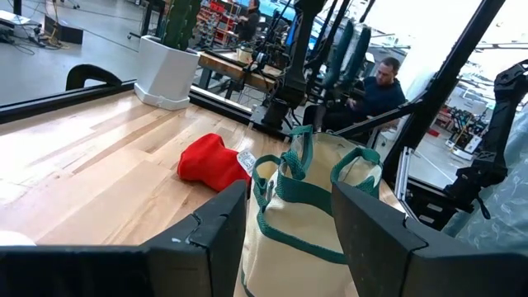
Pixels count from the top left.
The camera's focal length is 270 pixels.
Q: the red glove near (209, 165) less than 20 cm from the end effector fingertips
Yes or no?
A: no
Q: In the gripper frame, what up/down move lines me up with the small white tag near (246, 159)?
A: down by 9.0 cm
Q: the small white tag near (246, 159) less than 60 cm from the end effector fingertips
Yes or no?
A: yes
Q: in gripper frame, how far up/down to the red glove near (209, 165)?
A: down by 10.0 cm
